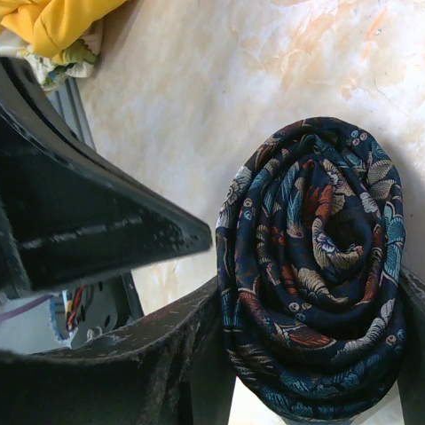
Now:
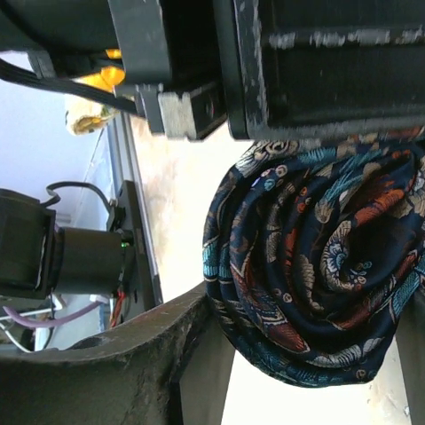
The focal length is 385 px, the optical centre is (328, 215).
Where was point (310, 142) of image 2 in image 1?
moved
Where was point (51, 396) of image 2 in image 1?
on the gripper
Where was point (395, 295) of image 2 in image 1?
moved
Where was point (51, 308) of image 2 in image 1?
out of view
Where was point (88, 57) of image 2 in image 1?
moved
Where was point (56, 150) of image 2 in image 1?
out of view
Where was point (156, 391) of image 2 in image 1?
on the gripper
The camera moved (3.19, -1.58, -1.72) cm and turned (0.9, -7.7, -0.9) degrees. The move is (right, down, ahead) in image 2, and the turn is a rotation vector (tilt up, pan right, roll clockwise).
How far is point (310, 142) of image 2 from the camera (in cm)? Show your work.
In image 1: it moved, so can't triangulate
Depth by eye ≈ 10.7 cm
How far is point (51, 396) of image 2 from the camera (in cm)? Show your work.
In image 1: it moves with the camera, so can't triangulate
Depth by eye ≈ 4.7 cm
